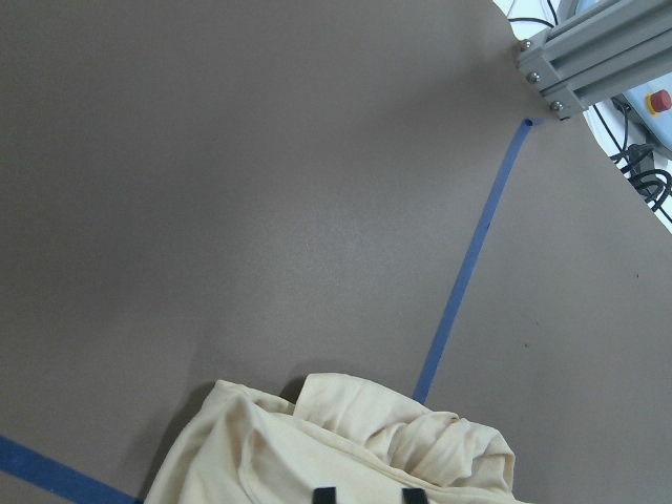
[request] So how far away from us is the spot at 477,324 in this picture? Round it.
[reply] 0.32 meters.
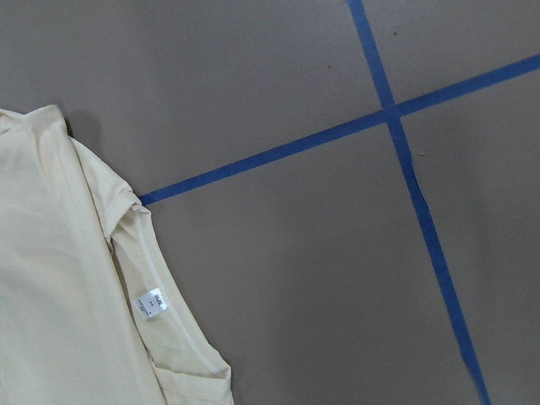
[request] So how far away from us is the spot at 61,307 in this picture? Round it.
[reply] 0.37 meters.
